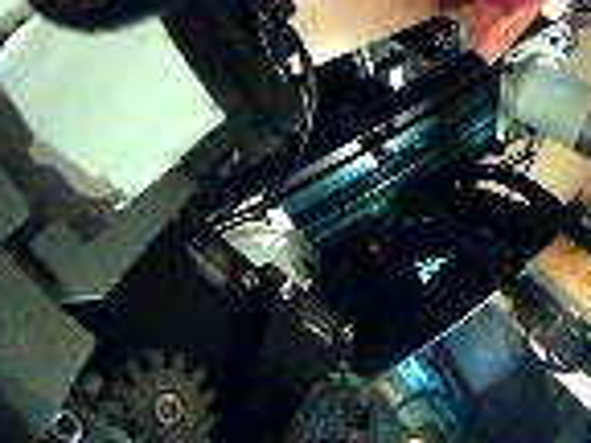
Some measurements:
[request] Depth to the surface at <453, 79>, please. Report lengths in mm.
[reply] 304 mm
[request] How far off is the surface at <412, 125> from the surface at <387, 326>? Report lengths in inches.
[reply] 10.4 in
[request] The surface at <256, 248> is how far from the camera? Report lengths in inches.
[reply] 14.0 in
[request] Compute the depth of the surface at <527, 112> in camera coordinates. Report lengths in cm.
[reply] 33.2 cm
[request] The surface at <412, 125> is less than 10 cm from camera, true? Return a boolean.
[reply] false
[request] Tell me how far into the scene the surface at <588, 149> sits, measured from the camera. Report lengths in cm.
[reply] 26.9 cm
